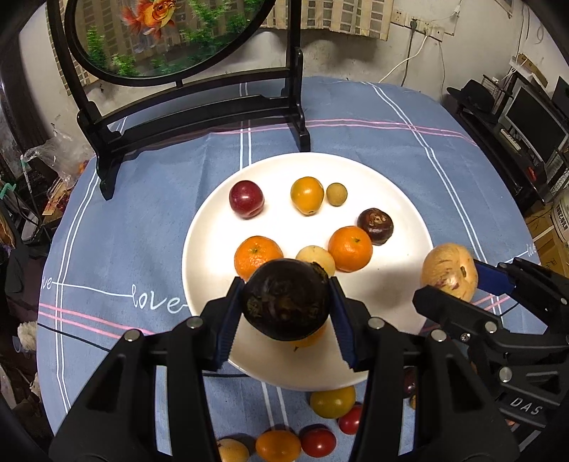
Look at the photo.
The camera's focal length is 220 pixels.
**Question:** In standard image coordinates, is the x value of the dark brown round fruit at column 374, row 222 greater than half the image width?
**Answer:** yes

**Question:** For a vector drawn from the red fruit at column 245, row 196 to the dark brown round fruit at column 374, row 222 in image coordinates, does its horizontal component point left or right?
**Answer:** right

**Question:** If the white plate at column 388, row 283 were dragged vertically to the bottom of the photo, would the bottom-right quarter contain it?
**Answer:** yes

